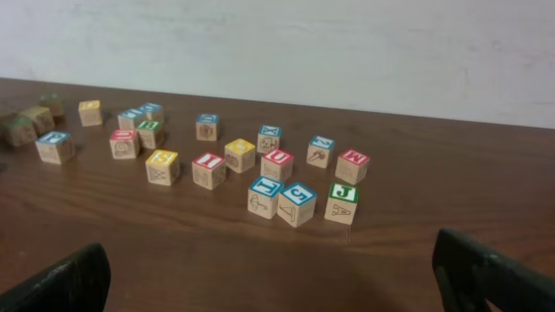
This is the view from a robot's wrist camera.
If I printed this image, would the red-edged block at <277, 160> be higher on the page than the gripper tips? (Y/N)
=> Y.
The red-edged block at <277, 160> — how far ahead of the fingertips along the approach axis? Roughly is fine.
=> 0.28 m.
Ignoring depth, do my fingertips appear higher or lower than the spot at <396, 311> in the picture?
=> Higher.
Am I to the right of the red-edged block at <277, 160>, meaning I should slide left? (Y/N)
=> N.
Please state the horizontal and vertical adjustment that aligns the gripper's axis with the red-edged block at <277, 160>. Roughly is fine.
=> 0.02 m to the right, 0.10 m down.
